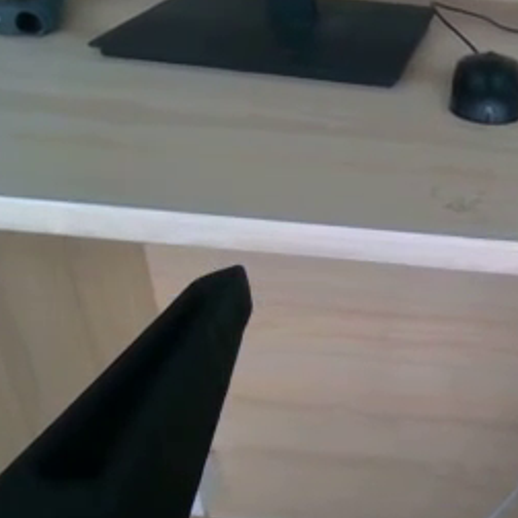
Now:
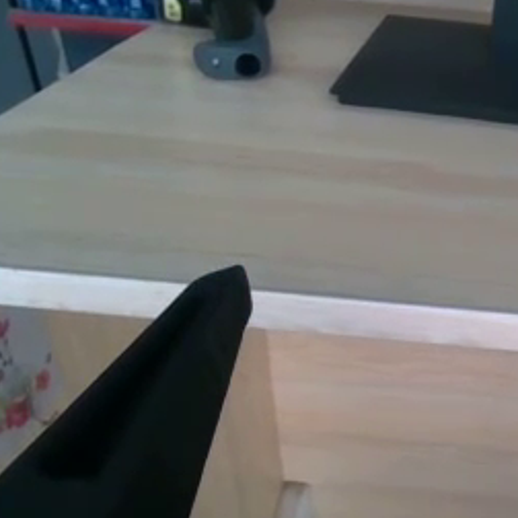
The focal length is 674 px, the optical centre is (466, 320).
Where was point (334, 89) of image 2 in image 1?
[94, 43]
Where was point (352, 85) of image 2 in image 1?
[120, 40]
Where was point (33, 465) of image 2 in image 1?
on the gripper
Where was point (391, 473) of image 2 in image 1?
[286, 435]
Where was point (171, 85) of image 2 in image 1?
out of view
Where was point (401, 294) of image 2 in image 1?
[26, 190]
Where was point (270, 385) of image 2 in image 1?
hidden
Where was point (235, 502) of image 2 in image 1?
hidden
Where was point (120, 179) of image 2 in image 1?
out of view
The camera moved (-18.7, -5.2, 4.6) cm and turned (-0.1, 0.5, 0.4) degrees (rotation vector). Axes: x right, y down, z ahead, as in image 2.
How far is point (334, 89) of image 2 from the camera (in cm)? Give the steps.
In image 1: (94, 43)
Lens distortion: too large to triangulate
Depth ≈ 43.0 cm
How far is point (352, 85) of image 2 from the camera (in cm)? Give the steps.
In image 1: (120, 40)
Lens distortion: too large to triangulate
Depth ≈ 43.7 cm
